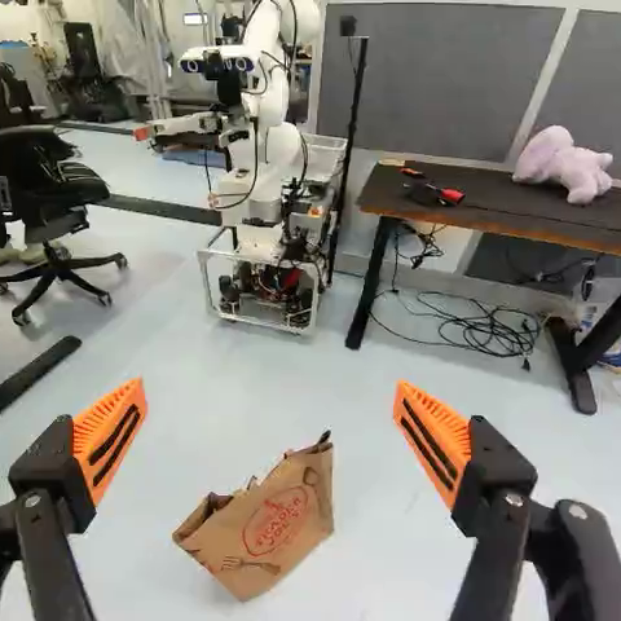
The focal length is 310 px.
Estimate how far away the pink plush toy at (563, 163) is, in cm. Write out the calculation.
Actual span ≈ 29.8 cm
Opposite edges: (523, 148), (610, 182)
Span in the image = sqrt((610 - 523)^2 + (182 - 148)^2) = 93 px
Depth = focal length * actual span / span in the image = 310 * 29.8 / 93 = 99.3 cm
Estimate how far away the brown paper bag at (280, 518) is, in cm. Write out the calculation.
Actual span ≈ 32.5 cm
Opposite edges: (201, 565), (331, 490)
Span in the image = sqrt((331 - 201)^2 + (565 - 490)^2) = 150 px
Depth = focal length * actual span / span in the image = 310 * 32.5 / 150 = 67.2 cm
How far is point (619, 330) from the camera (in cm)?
109.4
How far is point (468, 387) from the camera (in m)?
1.230
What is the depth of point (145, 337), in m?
1.419
